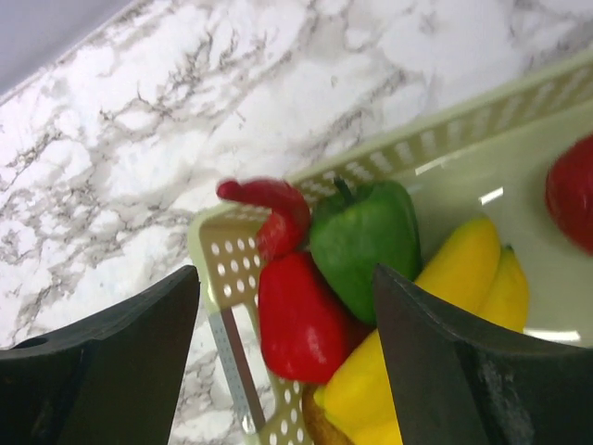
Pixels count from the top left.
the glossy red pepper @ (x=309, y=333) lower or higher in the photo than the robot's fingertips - lower
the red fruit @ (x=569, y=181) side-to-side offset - 14 cm right
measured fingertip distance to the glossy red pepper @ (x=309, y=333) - 9 cm
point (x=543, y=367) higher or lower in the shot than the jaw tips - lower
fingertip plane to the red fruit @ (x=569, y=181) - 5 cm
